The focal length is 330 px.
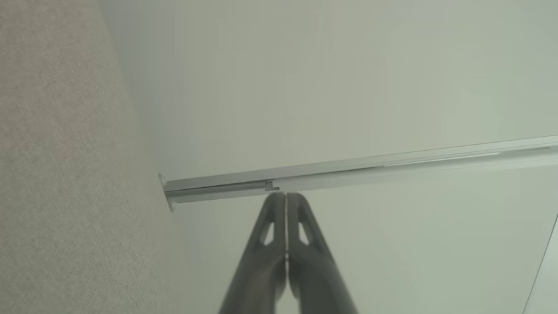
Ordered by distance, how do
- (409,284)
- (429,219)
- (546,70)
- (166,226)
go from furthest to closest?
(409,284) → (429,219) → (546,70) → (166,226)

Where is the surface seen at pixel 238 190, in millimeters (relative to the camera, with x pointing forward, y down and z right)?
(752, 78, -93)

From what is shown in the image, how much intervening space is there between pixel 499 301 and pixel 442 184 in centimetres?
48.8

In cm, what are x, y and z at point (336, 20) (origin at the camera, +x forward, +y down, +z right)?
(57.6, -24.3, 10.2)

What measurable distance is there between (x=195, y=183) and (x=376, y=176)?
40.9 centimetres

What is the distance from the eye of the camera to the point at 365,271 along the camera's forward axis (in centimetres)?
87.3

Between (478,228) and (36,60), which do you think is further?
(478,228)

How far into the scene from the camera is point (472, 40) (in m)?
0.581

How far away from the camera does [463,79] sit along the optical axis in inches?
24.13

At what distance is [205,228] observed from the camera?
2.650 feet

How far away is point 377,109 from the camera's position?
0.650m

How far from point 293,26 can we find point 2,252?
1.730 ft

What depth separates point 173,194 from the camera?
75.9 cm

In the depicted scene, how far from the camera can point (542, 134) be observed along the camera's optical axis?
65.8 centimetres

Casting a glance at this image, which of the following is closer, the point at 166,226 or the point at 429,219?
the point at 166,226

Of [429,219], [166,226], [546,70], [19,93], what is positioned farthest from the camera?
[429,219]

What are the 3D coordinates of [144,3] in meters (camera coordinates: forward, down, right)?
(0.566, -0.266, -0.234)

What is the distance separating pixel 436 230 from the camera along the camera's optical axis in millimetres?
805

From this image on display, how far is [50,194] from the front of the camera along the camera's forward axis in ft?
0.716

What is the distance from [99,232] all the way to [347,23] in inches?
19.95

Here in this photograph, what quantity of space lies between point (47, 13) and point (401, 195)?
71.9cm

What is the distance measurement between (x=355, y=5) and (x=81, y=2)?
1.413ft
